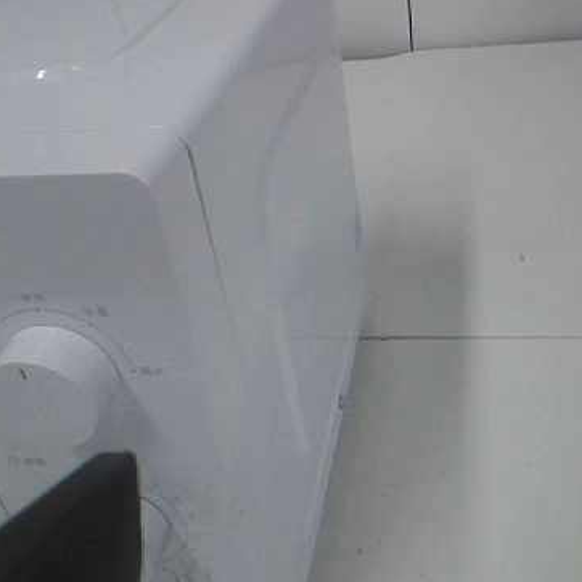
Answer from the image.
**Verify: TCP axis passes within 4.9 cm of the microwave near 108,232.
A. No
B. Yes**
A

